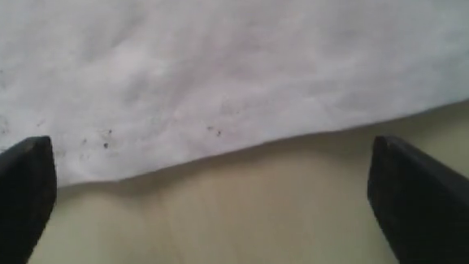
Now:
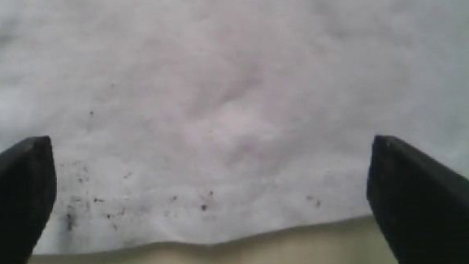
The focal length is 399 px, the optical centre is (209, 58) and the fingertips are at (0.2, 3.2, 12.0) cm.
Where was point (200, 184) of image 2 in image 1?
[102, 125]
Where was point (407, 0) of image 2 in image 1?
out of view
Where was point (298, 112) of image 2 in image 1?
[185, 43]
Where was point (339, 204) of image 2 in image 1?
[239, 132]
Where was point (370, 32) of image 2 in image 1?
out of view
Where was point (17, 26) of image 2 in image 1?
out of view
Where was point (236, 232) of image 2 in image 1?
[141, 167]
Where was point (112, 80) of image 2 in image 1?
[13, 39]
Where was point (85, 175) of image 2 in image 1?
[6, 127]
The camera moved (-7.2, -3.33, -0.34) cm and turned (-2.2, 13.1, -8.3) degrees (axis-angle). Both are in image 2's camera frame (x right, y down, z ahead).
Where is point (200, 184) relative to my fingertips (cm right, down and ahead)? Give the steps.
Same point in image 1: (102, 125)
Lens distortion: small
Corrected for the turn = (102, 125) rotated by (2.2, -13.1, 8.3) degrees = (-12, 90)
Shift in x = -12 - 200 = -212 px
Pixels from centre = -12 - 209 = -221 px
Depth = (focal length · move right - pixels from centre · move ahead) / shift = (399 · (-7.2) - (-221) · (-0.34)) / (-212) = (-2872.8 - 75.14) / (-212) = -2947.94 / (-212) = 13.9 cm
Right of the camera = (x - centre x) · depth / focal length = (200 - 209) · 13.9 / 399 = -0.3 cm
Down from the camera = (y - centre y) · depth / focal length = (184 - 58) · 13.9 / 399 = 4.4 cm
From the fingertips = (right, down, depth) - fingertips = (-0.3, 4.4, 13.9) - (0.2, 3.2, 12.0) = (-0.5, 1.2, 1.9) cm
Would the fingertips close on that exact spot? no
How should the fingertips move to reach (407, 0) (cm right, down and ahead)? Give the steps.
Same point in image 1: out of view, so can't triangulate
Depth by eye ≈ 14.1 cm
Right of the camera = (x - centre x) · depth / focal length = (407 - 209) · 14.1 / 399 = 7.0 cm
Down from the camera = (y - centre y) · depth / focal length = (0 - 58) · 14.1 / 399 = -2.0 cm
From the fingertips = (right, down, depth) - fingertips = (7.0, -2.0, 14.1) - (0.2, 3.2, 12.0) = (6.8, -5.2, 2.1) cm
Would the fingertips close on that exact spot? no
